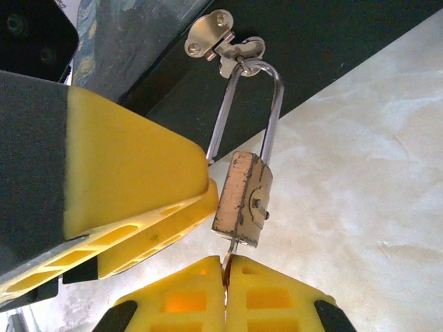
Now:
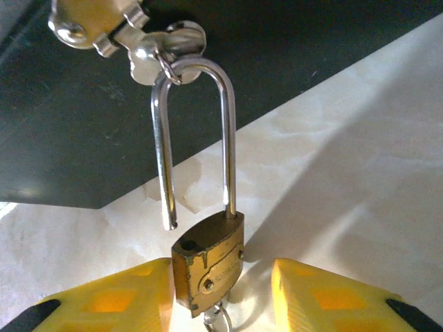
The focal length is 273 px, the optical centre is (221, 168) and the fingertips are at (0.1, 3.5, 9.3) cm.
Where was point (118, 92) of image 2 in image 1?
[210, 84]
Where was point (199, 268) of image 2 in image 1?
[256, 175]
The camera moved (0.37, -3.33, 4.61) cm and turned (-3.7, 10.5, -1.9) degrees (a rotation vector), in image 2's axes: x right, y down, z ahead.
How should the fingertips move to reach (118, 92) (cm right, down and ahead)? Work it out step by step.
In image 1: (210, 84)
Lens distortion: small
Corrected for the turn = (210, 84) rotated by (3.7, -10.5, 1.9) degrees = (161, 61)
Parallax in x = 161 - 118 = 43 px
Pixels from centre = 161 - 221 = -60 px
Depth = (focal length · move right - pixels from centre · move ahead) / parallax = (273 · 0.37 - (-60) · 4.61) / 43 = (101.01 - (-276.6)) / 43 = 377.61 / 43 = 8.8 cm
Right of the camera = (x - centre x) · depth / focal length = (118 - 221) · 8.8 / 273 = -3.3 cm
Down from the camera = (y - centre y) · depth / focal length = (92 - 168) · 8.8 / 273 = -2.4 cm
From the fingertips = (right, down, depth) - fingertips = (-3.3, -2.4, 8.8) - (0.1, 3.5, 9.3) = (-3.4, -5.9, -0.5) cm
Between the fingers? no
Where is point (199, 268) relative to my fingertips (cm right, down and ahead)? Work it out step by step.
In image 1: (256, 175)
Lens distortion: small
Corrected for the turn = (256, 175) rotated by (3.7, -10.5, 1.9) degrees = (206, 158)
Parallax in y = 158 - 268 = -110 px
Pixels from centre = 158 - 168 = -10 px
Depth = (focal length · move down - pixels from centre · move ahead) / parallax = (273 · (-3.33) - (-10) · 4.61) / (-110) = (-909.09 - (-46.1)) / (-110) = -862.99 / (-110) = 7.8 cm
Right of the camera = (x - centre x) · depth / focal length = (199 - 221) · 7.8 / 273 = -0.6 cm
Down from the camera = (y - centre y) · depth / focal length = (268 - 168) · 7.8 / 273 = 2.9 cm
From the fingertips = (right, down, depth) - fingertips = (-0.6, 2.9, 7.8) - (0.1, 3.5, 9.3) = (-0.7, -0.6, -1.5) cm
Between the fingers? maybe
